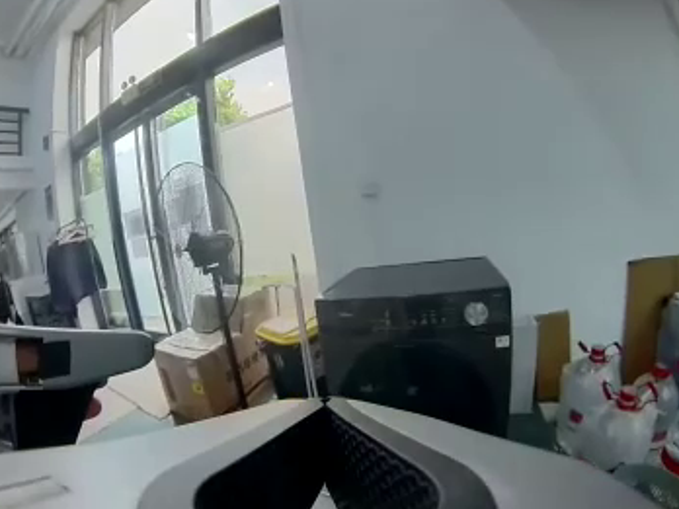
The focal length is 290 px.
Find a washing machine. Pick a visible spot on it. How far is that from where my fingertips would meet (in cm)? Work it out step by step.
Where the fingertips would meet: at (312, 398), depth ≈ 10.7 cm
Washing machine: at (418, 344), depth ≈ 81.2 cm
Ahead = object depth - fingertip depth = 81.2 - 10.7 = 70.5 cm
Right of the fingertips ≈ 25.9 cm
Down from the fingertips ≈ 19.0 cm
Total distance = sqrt(ahead^2 + right^2 + down^2) = sqrt(70.5^2 + 25.9^2 + 19.0^2) = 77.5 cm
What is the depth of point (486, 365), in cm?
75.7
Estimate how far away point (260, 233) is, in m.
2.17
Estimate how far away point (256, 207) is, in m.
2.15
